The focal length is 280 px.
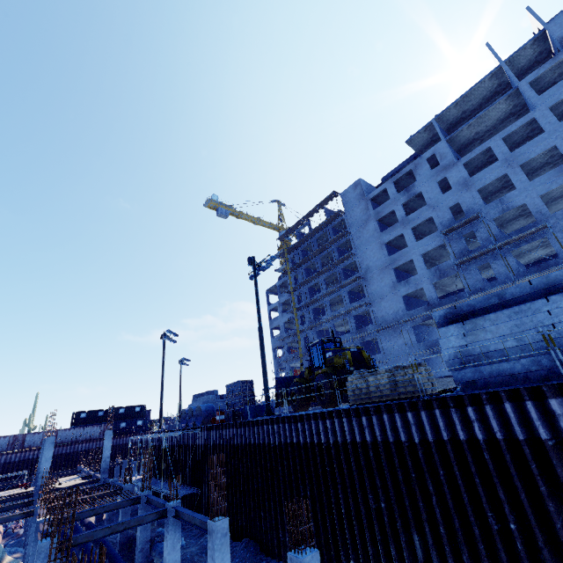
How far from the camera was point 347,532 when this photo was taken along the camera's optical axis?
1108 centimetres

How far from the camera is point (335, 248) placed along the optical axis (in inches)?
1842

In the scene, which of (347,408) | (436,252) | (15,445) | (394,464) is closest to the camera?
(394,464)

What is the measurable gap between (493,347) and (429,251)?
94.3ft

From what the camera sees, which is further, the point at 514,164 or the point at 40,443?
the point at 40,443

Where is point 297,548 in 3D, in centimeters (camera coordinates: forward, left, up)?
(736, -43, -698)

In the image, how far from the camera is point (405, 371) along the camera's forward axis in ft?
37.8

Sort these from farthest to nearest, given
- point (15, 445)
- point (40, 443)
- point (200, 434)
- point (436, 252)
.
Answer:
point (40, 443) → point (15, 445) → point (436, 252) → point (200, 434)

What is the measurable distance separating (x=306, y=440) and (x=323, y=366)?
607 cm

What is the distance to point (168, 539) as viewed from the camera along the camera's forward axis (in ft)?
44.1

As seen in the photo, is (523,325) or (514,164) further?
(514,164)

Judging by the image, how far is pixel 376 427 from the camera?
10.9 m

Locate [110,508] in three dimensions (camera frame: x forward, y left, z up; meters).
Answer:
(16.47, 10.01, -13.30)

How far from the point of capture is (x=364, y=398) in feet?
41.7

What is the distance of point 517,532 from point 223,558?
9.51m

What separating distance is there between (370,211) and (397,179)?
5552 millimetres

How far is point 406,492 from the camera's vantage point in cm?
963

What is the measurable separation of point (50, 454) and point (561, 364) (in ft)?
106

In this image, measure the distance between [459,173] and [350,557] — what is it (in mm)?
37066

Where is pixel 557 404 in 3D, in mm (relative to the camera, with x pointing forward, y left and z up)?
(7172, -7026, -3126)

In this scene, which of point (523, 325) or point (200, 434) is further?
point (200, 434)

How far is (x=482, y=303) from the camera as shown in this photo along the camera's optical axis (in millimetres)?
9922

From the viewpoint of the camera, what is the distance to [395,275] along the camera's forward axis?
37.6 meters
